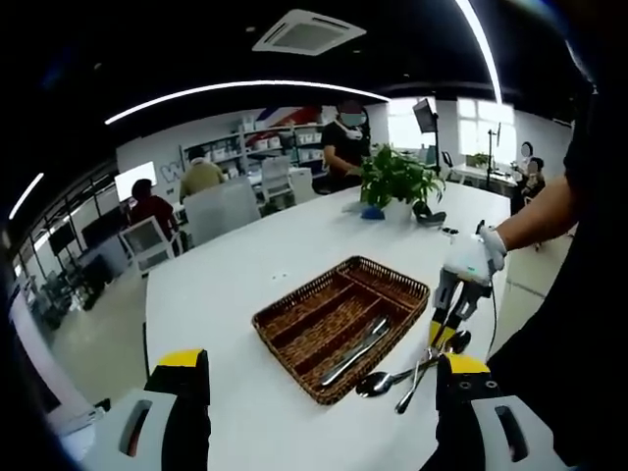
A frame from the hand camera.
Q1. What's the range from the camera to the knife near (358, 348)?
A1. Approximately 38.1 cm.

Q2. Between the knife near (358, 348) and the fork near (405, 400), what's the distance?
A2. Approximately 14.6 cm.

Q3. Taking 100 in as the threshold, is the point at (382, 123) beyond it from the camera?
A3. Yes.

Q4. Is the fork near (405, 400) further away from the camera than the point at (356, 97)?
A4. No.

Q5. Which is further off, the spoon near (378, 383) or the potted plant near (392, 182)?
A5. The potted plant.

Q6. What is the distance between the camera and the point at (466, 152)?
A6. Approximately 376.8 cm.

